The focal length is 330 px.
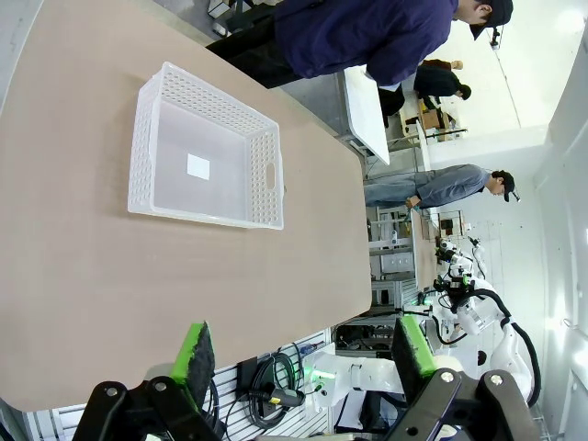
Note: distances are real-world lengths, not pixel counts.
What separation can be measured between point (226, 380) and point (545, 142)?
13.670ft

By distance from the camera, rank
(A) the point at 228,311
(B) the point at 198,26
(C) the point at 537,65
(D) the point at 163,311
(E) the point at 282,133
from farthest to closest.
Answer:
(C) the point at 537,65
(B) the point at 198,26
(E) the point at 282,133
(A) the point at 228,311
(D) the point at 163,311

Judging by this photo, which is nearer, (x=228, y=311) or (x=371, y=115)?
(x=228, y=311)

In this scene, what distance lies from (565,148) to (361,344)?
3036 millimetres

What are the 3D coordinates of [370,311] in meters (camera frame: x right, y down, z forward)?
(0.580, 0.653, 2.411)

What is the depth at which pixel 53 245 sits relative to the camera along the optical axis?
0.32 meters

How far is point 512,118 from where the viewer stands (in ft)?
12.07

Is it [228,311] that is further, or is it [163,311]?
[228,311]

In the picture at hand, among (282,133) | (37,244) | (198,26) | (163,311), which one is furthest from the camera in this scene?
(198,26)

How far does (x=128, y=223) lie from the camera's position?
41.3 cm

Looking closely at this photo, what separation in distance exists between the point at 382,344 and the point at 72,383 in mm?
2451

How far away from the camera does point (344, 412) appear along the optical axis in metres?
1.86

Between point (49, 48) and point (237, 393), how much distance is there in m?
0.80

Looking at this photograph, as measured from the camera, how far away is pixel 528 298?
12.992 feet

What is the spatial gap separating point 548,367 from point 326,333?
4.88m

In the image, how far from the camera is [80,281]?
341 millimetres

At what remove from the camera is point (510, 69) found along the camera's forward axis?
355.7cm

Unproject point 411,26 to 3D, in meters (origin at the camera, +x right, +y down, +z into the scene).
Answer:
(0.331, -0.561, 0.783)

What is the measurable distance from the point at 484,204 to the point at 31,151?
509.4 cm

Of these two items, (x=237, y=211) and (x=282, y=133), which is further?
(x=282, y=133)

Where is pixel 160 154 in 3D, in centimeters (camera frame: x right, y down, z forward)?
(-20.3, -10.7, 47.2)

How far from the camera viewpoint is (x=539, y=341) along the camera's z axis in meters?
3.82

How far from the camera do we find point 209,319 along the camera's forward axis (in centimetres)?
51.6
